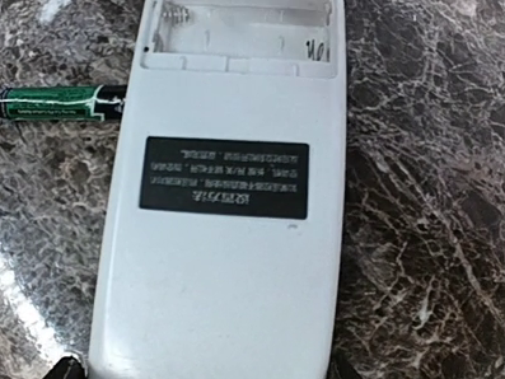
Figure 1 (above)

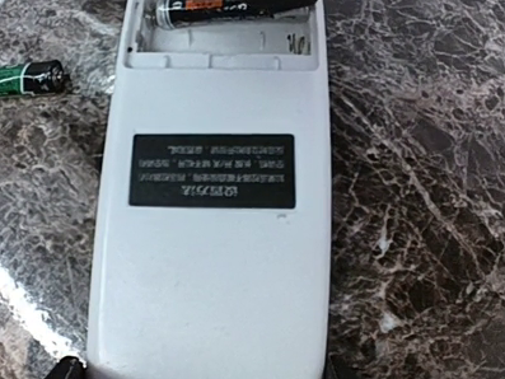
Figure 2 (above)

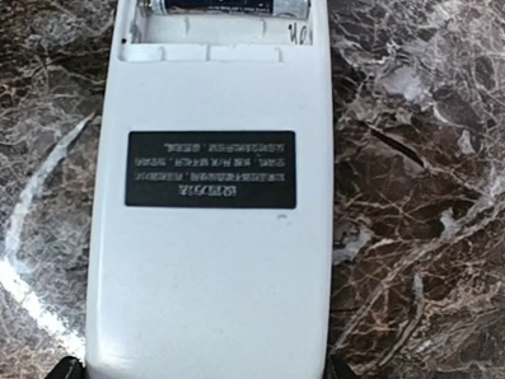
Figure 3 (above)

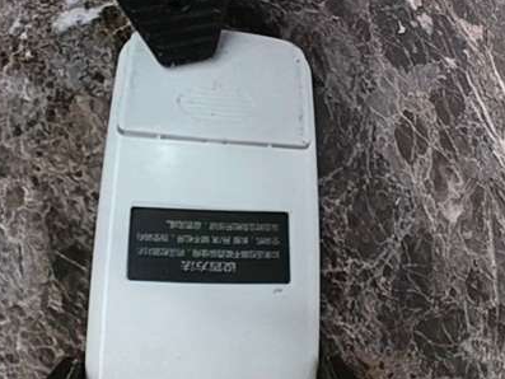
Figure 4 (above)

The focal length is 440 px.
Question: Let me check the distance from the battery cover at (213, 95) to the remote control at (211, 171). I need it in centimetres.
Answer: about 2.1 centimeters

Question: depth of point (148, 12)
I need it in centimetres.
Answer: about 9.9 centimeters

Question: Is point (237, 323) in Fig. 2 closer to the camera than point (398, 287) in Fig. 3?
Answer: yes

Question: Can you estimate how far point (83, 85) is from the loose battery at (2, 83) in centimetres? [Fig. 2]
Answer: about 2.4 centimeters

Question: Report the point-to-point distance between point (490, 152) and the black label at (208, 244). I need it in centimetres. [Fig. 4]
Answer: about 12.1 centimeters

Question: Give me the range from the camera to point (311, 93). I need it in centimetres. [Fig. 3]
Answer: about 9.8 centimeters

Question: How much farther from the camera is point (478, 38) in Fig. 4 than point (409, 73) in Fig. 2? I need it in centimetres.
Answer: 5.2 centimeters

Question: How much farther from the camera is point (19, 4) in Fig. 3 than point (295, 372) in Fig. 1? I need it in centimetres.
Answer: 2.9 centimeters

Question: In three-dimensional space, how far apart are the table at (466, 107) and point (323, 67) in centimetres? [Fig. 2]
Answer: about 5.2 centimeters

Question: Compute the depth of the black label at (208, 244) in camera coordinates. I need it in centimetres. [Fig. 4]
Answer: about 9.8 centimeters

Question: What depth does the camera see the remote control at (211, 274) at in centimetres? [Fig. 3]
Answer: about 9.0 centimeters

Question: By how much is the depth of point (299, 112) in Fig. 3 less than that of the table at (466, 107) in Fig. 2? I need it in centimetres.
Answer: 2.4 centimeters

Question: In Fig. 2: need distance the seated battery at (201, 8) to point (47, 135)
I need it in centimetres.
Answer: about 5.6 centimeters

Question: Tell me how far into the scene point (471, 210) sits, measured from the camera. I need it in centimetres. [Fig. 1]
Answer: about 11.5 centimeters

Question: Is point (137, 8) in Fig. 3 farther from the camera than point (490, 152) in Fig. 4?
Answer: no

